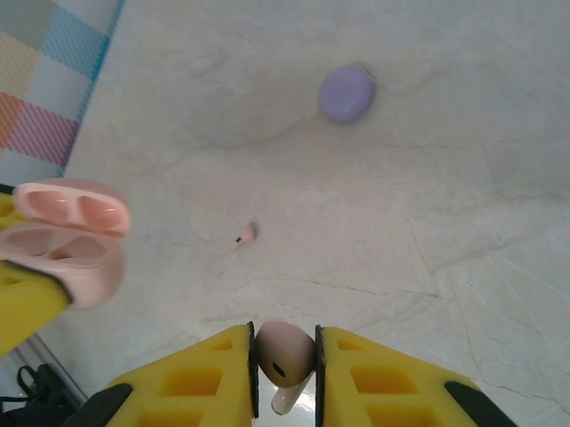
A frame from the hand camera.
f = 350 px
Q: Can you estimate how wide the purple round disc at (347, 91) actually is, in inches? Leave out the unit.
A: 2
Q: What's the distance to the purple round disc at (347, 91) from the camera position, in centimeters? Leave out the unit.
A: 30
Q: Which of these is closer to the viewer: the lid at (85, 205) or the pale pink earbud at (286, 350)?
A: pale pink earbud
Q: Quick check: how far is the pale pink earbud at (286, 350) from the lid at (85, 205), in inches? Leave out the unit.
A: 4
